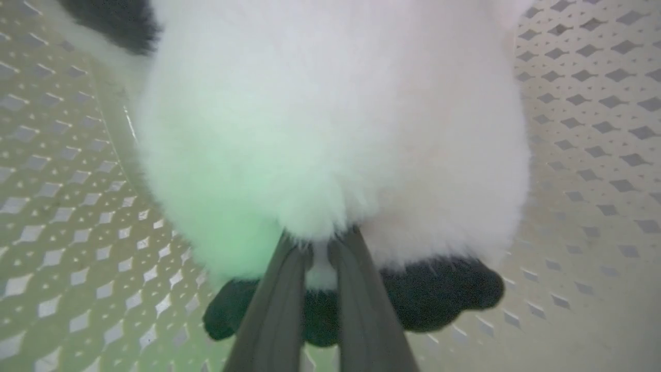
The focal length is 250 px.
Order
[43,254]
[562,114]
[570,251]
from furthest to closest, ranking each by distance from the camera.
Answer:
1. [562,114]
2. [570,251]
3. [43,254]

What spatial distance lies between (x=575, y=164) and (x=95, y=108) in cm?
25.0

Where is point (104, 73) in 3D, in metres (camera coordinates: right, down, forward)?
(-0.109, -0.053, 0.122)

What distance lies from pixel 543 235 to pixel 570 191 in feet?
0.096

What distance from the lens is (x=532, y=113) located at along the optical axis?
0.514ft

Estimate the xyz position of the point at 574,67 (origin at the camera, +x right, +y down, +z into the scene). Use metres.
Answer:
(0.144, -0.065, 0.134)

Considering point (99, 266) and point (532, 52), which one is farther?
point (532, 52)

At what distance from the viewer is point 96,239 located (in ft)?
0.342

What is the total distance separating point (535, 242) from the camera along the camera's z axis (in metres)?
0.128

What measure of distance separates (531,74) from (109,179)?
0.250 m

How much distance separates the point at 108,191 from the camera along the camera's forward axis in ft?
0.388

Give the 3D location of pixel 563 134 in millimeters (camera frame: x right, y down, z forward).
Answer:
(140, -26, 139)

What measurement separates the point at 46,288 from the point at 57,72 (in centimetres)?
8.5

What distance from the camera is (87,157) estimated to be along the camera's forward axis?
4.38 inches

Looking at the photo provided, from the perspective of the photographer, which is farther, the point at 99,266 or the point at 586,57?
the point at 586,57

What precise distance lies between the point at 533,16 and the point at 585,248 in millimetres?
136

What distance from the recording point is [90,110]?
0.115 m

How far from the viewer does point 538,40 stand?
0.481 ft

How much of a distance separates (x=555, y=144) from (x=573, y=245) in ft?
0.201

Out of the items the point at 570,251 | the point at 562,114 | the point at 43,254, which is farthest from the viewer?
the point at 562,114

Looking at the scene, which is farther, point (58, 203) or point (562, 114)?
point (562, 114)

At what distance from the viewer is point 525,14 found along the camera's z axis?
14.5cm

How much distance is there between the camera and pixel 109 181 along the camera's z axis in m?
0.120
